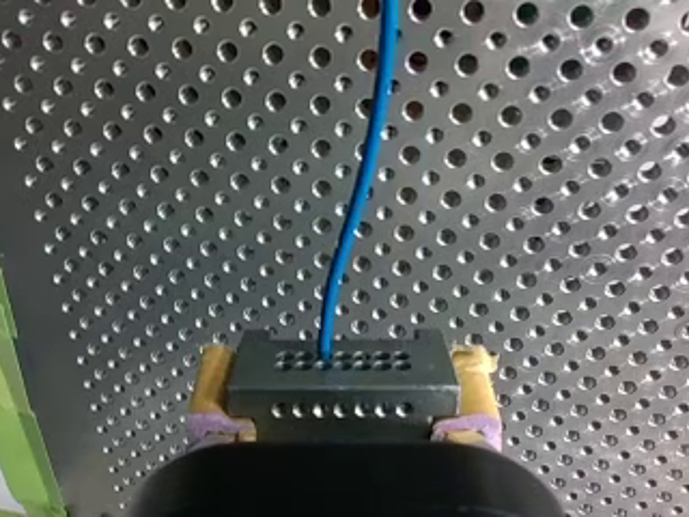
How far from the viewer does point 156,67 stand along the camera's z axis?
287mm

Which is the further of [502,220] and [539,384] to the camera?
[539,384]

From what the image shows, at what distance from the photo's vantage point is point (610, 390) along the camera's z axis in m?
0.341

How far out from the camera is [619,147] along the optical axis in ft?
0.894

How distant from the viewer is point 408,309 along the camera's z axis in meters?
0.333

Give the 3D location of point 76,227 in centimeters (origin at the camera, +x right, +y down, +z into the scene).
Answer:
(-14.1, -1.6, 34.0)

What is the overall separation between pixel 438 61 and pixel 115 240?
18.9 cm

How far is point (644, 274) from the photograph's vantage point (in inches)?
11.90

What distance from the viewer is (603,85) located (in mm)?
261

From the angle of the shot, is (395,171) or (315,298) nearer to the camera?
(395,171)

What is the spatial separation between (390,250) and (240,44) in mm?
117

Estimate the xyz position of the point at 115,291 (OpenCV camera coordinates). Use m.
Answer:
(-0.128, 0.019, 0.360)

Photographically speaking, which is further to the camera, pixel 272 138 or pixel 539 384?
pixel 539 384

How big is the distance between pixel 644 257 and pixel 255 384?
240 mm

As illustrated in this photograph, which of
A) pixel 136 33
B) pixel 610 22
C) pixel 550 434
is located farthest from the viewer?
pixel 550 434

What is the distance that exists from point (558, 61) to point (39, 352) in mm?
333

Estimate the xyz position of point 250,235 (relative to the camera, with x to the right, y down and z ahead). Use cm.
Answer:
(-4.7, -1.1, 32.6)

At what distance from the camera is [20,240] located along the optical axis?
35.1 cm

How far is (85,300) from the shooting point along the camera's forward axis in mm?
367

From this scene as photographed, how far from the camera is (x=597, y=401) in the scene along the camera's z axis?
0.346 meters

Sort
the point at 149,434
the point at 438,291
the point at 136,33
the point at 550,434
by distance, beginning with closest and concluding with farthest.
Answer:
the point at 136,33
the point at 438,291
the point at 550,434
the point at 149,434

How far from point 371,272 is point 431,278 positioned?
0.030 m

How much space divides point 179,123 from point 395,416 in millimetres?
223
